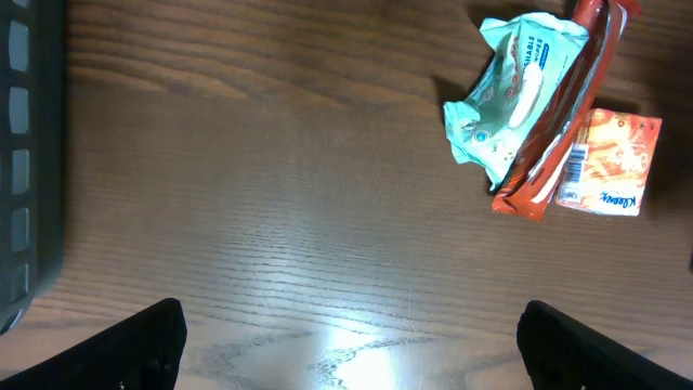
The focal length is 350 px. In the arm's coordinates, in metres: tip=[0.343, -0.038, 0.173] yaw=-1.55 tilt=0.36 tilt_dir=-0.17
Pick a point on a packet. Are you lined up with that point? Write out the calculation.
Packet: pixel (610, 158)
Spot straight below the gripper: (331, 214)
Offset right in the image ≈ 0.199 m
Offset up in the image ≈ 0.047 m
Image right, in the arm's axes = (cos(yaw), sin(yaw)) = (cos(-1.55), sin(-1.55)) = (0.021, -1.000)
Image up, in the arm's axes = (-sin(yaw), cos(yaw)) = (1.000, 0.021)
Move = offset right × image right + offset up × image up = 0.199 × (0.021, -1.000) + 0.047 × (1.000, 0.021) = (0.051, -0.198) m
New position = tip + move = (0.343, -0.038) + (0.051, -0.198) = (0.394, -0.236) m
Length of the move = √(0.051² + (-0.198)²) = 0.204 m
Lined up (within 0.02 m)? 0.204 ≥ 0.02, so no
